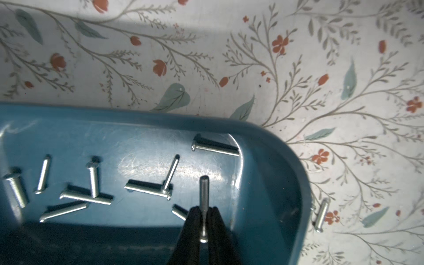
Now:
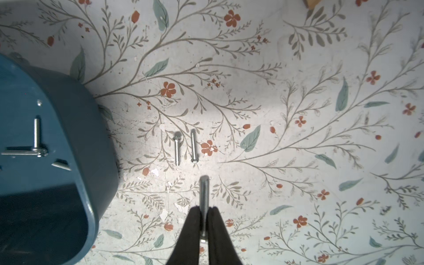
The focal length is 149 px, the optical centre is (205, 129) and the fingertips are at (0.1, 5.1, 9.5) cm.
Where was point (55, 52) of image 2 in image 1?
[224, 94]
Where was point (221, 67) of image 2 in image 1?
[381, 147]
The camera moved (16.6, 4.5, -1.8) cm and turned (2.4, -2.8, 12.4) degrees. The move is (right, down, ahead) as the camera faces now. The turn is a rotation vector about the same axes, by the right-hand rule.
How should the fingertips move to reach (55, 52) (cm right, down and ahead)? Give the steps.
In image 1: (224, 94)
Lens distortion: small
Without the rotation = (224, 94) rotated by (-2.4, 2.8, -12.4) degrees = (224, 96)
Parallax in x = 224 - 55 = 169 px
Pixels from centre = 224 - 205 = 19 px
Depth = (focal length * move right - pixels from centre * move ahead) / parallax = (149 * 16.6 - 19 * (-1.8)) / 169 = (2473.4 - (-34.2)) / 169 = 2507.6 / 169 = 14.8 cm
Right of the camera: about -15.0 cm
Down from the camera: about -7.2 cm
Offset = (right, down, depth) - fingertips = (-15.0, -7.2, 14.8) - (0.1, 5.1, 9.5) = (-15.1, -12.3, 5.3) cm
Is that point where the fingertips would close? no
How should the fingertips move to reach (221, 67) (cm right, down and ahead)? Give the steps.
In image 1: (381, 147)
Lens distortion: small
Without the rotation = (381, 147) rotated by (-2.4, 2.8, -12.4) degrees = (400, 113)
Parallax in x = 400 - 221 = 179 px
Pixels from centre = 400 - 205 = 195 px
Depth = (focal length * move right - pixels from centre * move ahead) / parallax = (149 * 16.6 - 195 * (-1.8)) / 179 = (2473.4 - (-351)) / 179 = 2824.4 / 179 = 15.8 cm
Right of the camera: about 1.7 cm
Down from the camera: about -6.1 cm
Offset = (right, down, depth) - fingertips = (1.7, -6.1, 15.8) - (0.1, 5.1, 9.5) = (1.6, -11.2, 6.3) cm
Is that point where the fingertips would close? no
